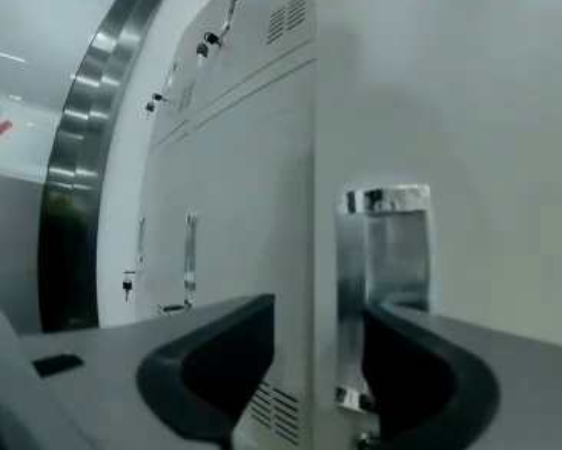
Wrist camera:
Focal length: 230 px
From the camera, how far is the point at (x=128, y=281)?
20.5 in.

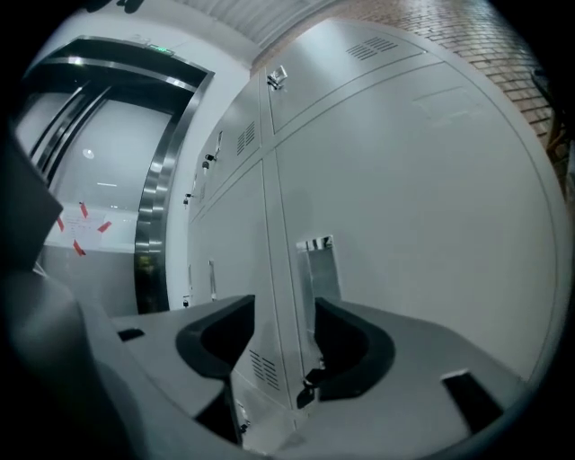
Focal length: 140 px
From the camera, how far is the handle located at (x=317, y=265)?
5.0 in.

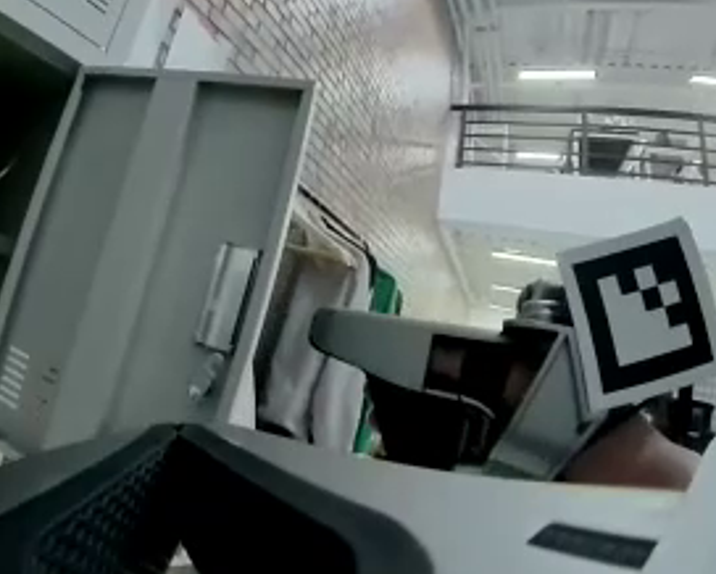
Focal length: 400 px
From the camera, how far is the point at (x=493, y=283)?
271.3 in.

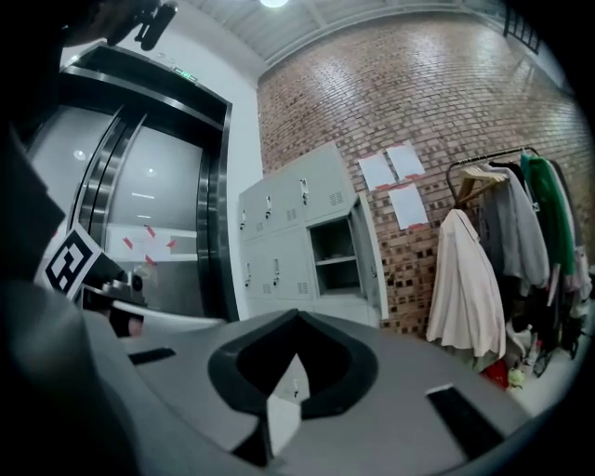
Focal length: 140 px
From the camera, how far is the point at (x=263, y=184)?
40.2 in.

